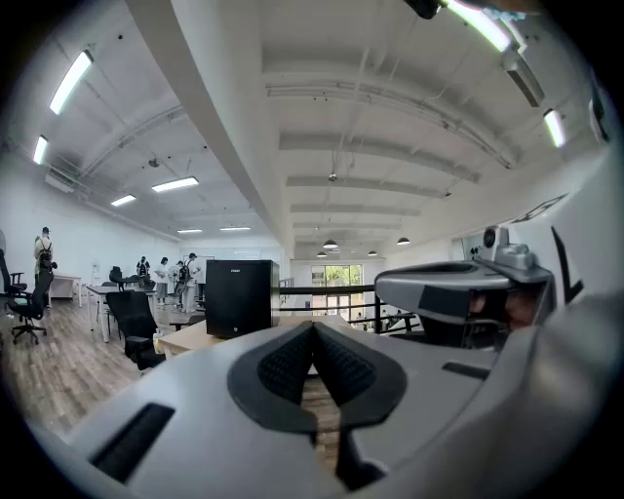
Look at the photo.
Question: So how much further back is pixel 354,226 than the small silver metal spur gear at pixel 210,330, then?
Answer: This image doesn't seem to have a small silver metal spur gear in it.

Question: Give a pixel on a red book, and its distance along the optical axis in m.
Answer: I can't tell, because I don't see any red book.

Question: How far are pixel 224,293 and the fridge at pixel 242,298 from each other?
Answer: 0.12 m

